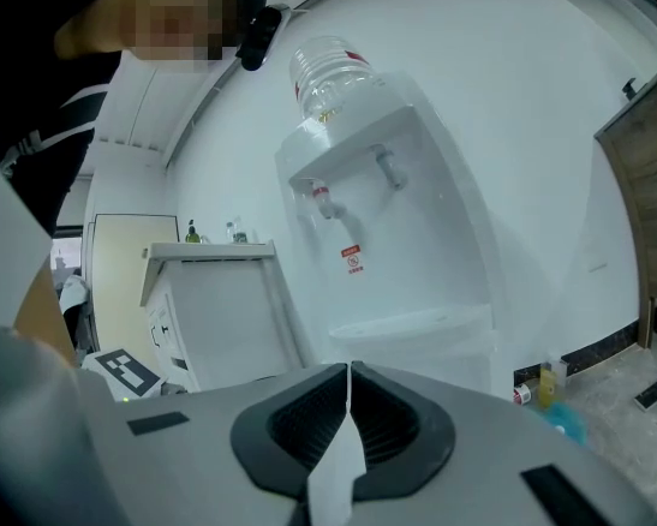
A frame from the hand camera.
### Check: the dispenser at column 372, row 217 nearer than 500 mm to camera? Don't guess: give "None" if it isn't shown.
yes

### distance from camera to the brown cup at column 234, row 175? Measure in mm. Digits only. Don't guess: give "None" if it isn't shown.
None

